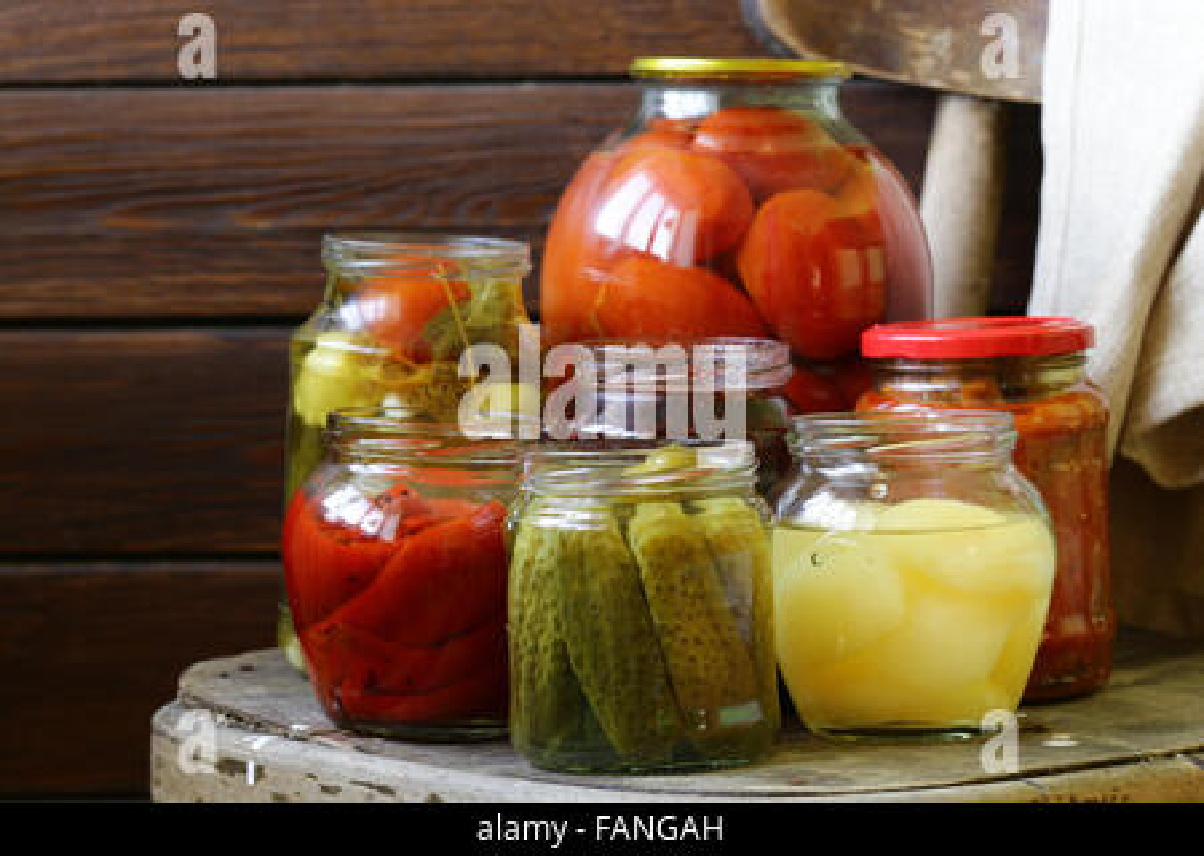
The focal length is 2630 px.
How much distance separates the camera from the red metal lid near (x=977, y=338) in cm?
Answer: 96.8
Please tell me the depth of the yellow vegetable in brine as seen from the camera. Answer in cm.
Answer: 90.3
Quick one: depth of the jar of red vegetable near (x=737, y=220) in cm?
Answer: 100.5
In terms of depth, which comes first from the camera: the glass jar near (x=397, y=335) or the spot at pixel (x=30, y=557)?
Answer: glass jar near (x=397, y=335)
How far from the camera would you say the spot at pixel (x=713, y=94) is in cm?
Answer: 104.9
